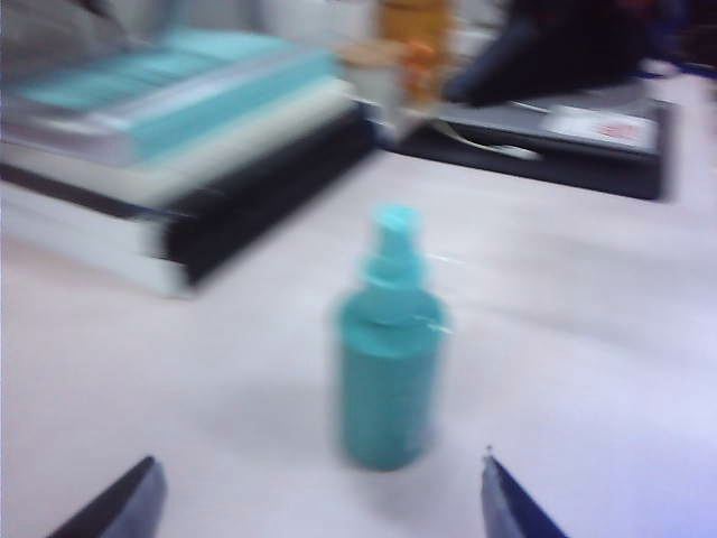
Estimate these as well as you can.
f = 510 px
If I'm looking through this camera, how far away is the sprayer?
17.8 centimetres
